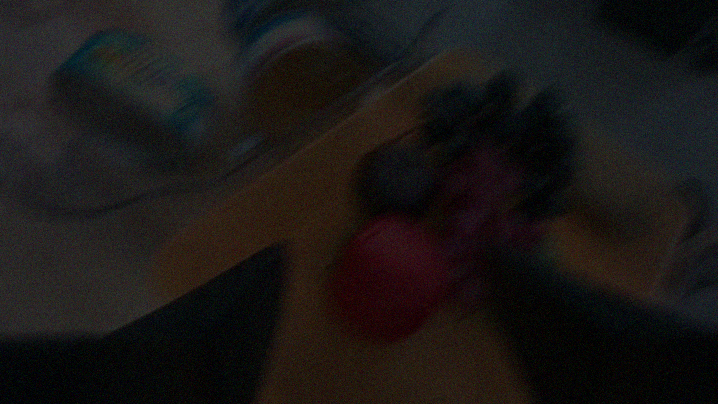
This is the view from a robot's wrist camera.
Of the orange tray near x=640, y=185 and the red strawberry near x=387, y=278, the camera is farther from the orange tray.
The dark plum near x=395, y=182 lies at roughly 0.217 m from the camera.
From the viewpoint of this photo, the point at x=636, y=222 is 0.245 m away.
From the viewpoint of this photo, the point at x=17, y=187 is 0.238 m away.
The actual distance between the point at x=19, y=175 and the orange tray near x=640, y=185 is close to 0.414 m.
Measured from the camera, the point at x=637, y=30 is 2.025 m away.
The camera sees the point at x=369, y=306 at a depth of 0.179 m.
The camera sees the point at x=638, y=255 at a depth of 0.222 m.
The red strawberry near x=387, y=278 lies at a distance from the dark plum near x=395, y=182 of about 0.063 m.
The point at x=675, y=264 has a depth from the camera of 0.197 m.
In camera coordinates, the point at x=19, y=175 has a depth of 0.243 m.
